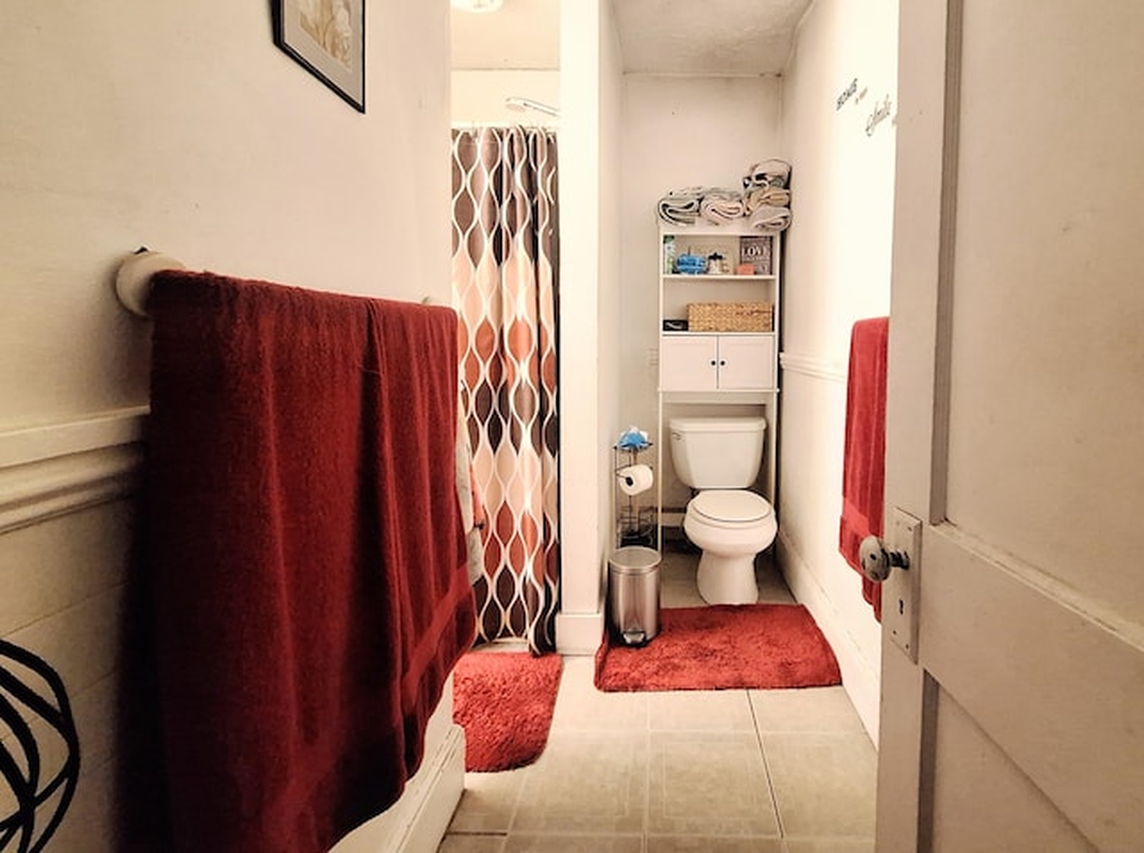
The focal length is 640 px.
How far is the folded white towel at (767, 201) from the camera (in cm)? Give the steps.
Endpoints: (743, 202), (791, 196)
Actual size: about 23.3 cm
Apparent size = sqrt((791 - 743)^2 + (202 - 196)^2) = 48 px
Distance from the camera = focal length * actual size / apparent size = 640 * 23.3 / 48 = 310.7 cm
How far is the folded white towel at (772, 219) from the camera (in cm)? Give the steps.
Endpoints: (747, 218), (791, 221)
Actual size: about 21.6 cm
Apparent size = sqrt((791 - 747)^2 + (221 - 218)^2) = 44 px
Distance from the camera = focal length * actual size / apparent size = 640 * 21.6 / 44 = 314.2 cm
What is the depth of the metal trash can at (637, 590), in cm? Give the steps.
Endpoints: (634, 545), (632, 645)
Actual size: about 37.9 cm
Apparent size = sqrt((634 - 632)^2 + (645 - 545)^2) = 100 px
Distance from the camera = focal length * actual size / apparent size = 640 * 37.9 / 100 = 242.6 cm
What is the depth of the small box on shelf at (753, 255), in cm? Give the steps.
Endpoints: (755, 236), (755, 275)
Actual size: about 20.1 cm
Apparent size = 275 - 236 = 39 px
Distance from the camera = focal length * actual size / apparent size = 640 * 20.1 / 39 = 329.8 cm
